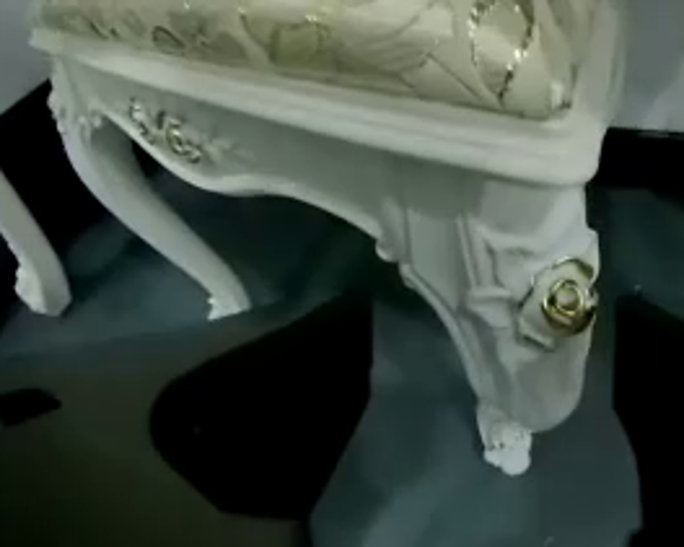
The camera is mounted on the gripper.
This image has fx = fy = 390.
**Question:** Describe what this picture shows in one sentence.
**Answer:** A piece of ornate furniture with curved, carved legs and a patterned padded top stands on a bluish-grey floor, with dark shapes in the foreground.

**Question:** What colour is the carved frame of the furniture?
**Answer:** The carved frame is white.

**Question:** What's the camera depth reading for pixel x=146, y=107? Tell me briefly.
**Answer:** 17.0 cm, roughly.

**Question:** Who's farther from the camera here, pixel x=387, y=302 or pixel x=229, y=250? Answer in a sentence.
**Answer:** It's pixel x=229, y=250.

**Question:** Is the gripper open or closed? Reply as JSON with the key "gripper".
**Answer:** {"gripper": "open"}

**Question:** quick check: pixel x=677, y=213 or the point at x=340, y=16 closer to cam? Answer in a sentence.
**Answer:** The point at x=340, y=16 is closer to the camera.

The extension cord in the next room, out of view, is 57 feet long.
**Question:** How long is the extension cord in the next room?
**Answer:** 57 feet

